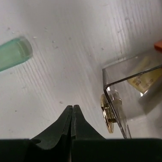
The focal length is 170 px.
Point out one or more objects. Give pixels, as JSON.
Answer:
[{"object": "clear drawer", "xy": [143, 79]}]

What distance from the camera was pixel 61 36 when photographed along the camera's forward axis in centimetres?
18.8

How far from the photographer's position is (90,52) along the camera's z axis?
0.191 meters

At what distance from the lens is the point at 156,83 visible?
19.4cm

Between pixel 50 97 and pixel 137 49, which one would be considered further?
pixel 50 97

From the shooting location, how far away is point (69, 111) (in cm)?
12.9

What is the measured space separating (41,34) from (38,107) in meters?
0.092

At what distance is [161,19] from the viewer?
6.85 inches

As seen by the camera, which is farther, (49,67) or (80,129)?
(49,67)

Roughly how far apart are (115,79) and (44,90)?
104 millimetres

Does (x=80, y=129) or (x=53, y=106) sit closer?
(x=80, y=129)

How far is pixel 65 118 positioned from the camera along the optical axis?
111 mm

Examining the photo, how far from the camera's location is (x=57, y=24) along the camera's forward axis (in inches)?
7.25

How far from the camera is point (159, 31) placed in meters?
0.178

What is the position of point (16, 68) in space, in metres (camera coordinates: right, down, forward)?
(-0.078, -0.015, 0.204)

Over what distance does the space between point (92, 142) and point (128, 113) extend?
0.621 feet

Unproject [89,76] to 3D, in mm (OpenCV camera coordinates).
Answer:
(10, -5, 200)

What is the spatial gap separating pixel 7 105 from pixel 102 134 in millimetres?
131
